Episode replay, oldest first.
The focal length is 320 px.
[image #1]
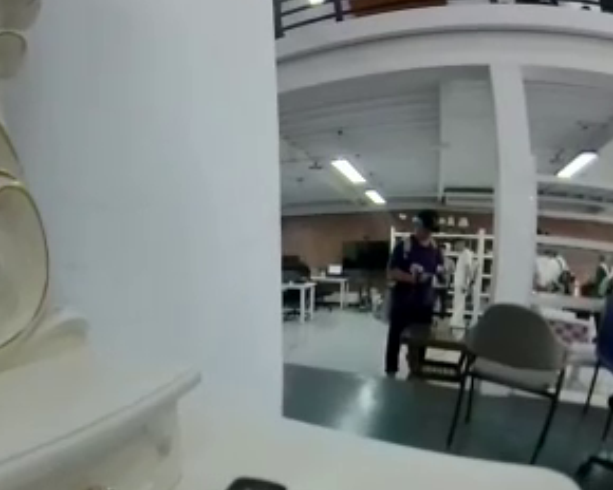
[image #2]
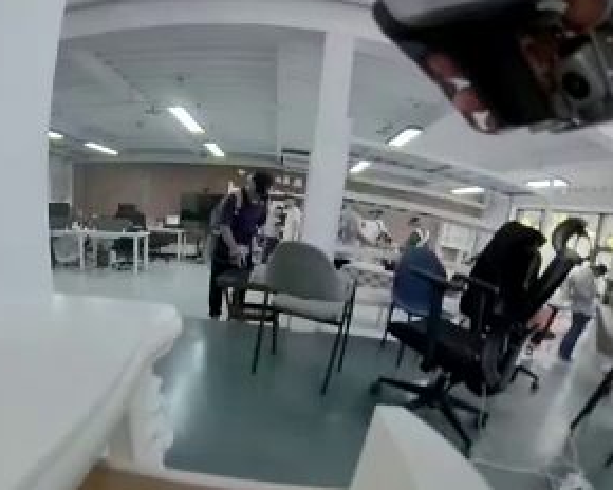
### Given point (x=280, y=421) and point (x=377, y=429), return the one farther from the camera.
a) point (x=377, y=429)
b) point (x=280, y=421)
b)

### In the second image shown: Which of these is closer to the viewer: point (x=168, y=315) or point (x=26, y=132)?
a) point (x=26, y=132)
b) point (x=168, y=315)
b)

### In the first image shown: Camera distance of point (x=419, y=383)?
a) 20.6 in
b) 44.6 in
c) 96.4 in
c)

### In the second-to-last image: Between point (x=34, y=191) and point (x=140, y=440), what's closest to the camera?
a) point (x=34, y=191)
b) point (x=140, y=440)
b)

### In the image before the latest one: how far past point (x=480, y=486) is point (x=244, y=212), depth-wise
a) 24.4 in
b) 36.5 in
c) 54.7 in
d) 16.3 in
d)

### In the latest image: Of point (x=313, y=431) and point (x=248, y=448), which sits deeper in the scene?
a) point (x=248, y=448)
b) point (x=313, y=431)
b)

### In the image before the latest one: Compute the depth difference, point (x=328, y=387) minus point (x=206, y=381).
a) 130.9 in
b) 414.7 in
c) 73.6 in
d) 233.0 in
c)

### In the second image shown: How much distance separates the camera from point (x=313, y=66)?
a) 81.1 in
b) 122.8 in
b)

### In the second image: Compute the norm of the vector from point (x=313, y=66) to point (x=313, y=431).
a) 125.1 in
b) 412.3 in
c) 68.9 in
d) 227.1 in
a)

